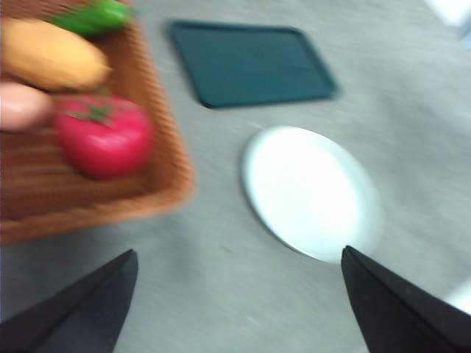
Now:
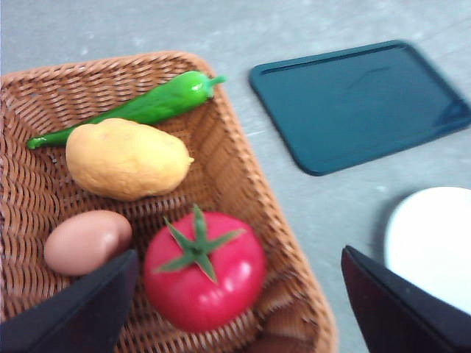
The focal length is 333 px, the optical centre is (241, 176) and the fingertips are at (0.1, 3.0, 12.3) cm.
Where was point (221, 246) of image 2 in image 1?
[120, 114]
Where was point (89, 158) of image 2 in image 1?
[22, 45]
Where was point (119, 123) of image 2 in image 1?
[50, 26]
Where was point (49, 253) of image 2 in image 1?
out of view
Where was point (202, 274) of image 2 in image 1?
[102, 126]
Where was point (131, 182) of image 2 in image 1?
[53, 70]
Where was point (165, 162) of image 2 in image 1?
[84, 62]
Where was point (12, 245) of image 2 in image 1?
out of view
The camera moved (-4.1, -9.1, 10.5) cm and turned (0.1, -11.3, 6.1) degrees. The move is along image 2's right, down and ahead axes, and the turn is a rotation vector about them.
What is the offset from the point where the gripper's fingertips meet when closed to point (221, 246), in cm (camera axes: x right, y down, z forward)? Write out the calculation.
Same point in image 1: (120, 114)
Lens distortion: small
Without the rotation = (120, 114) rotated by (-0.1, 11.3, -6.1) degrees = (185, 127)
Parallax in y = 127 - 246 = -119 px
Pixels from centre = 127 - 176 = -49 px
Depth = (focal length * move down - pixels from centre * move ahead) / parallax = (333 * (-9.1) - (-49) * 10.5) / (-119) = (-3030.3 - (-514.5)) / (-119) = -2515.8 / (-119) = 21.1 cm
Right of the camera = (x - centre x) * depth / focal length = (221 - 241) * 21.1 / 333 = -1.3 cm
Down from the camera = (y - centre y) * depth / focal length = (246 - 176) * 21.1 / 333 = 4.4 cm
Offset = (right, down, depth) - fingertips = (-1.3, 4.4, 21.1) - (0.1, 3.0, 12.3) = (-1.4, 1.4, 8.8) cm
Would closing now pinch that exact spot? no
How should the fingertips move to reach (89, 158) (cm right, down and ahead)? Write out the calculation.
Same point in image 1: (22, 45)
Lens distortion: small
Without the rotation = (22, 45) rotated by (-0.1, 11.3, -6.1) degrees = (95, 77)
Parallax in y = 77 - 158 = -81 px
Pixels from centre = 77 - 176 = -99 px
Depth = (focal length * move down - pixels from centre * move ahead) / parallax = (333 * (-9.1) - (-99) * 10.5) / (-81) = (-3030.3 - (-1039.5)) / (-81) = -1990.8 / (-81) = 24.6 cm
Right of the camera = (x - centre x) * depth / focal length = (89 - 241) * 24.6 / 333 = -11.2 cm
Down from the camera = (y - centre y) * depth / focal length = (158 - 176) * 24.6 / 333 = -1.3 cm
Offset = (right, down, depth) - fingertips = (-11.2, -1.3, 24.6) - (0.1, 3.0, 12.3) = (-11.3, -4.3, 12.3) cm
Would closing now pinch that exact spot? no
